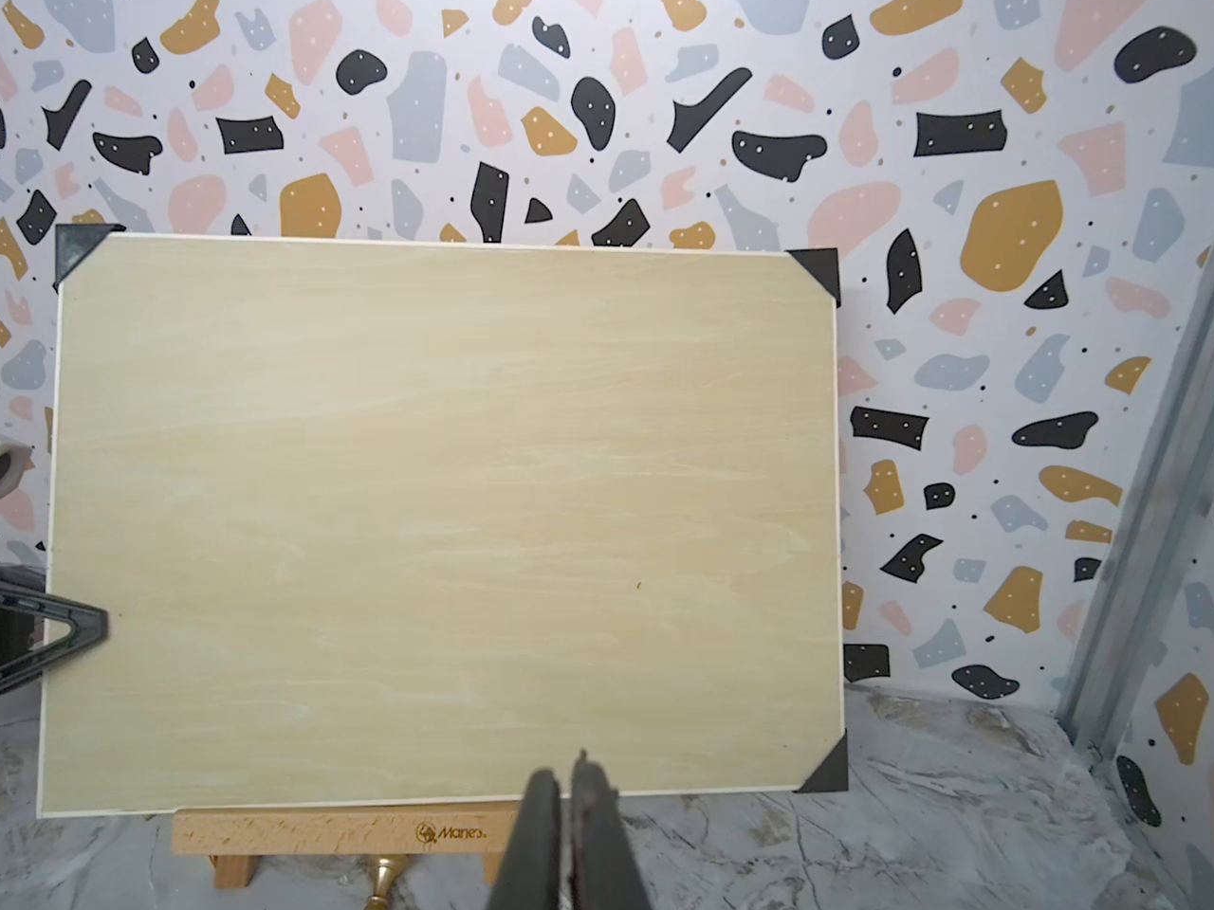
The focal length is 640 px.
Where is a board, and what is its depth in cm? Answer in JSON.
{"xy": [444, 498], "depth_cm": 34.7}
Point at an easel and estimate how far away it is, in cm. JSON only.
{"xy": [413, 829], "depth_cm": 33.4}
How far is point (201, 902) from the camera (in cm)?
35.5
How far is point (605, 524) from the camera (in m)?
0.348
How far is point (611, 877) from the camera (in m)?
0.071
